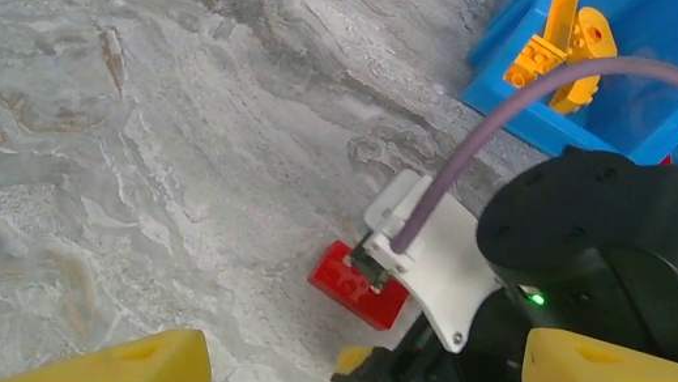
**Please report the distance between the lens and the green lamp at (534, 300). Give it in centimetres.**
~16.2 centimeters

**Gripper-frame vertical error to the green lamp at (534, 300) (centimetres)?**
down by 3.7 centimeters

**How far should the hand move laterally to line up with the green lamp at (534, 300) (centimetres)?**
right by 5.4 centimeters

